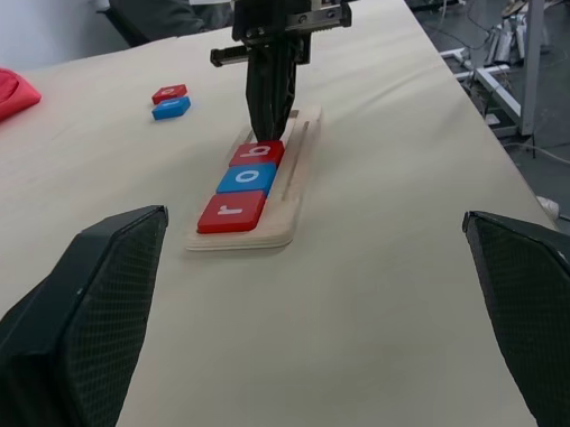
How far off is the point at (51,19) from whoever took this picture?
92.8 cm.
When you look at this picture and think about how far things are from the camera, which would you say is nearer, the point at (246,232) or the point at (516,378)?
The point at (516,378).
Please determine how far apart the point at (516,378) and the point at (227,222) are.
14.6 cm.
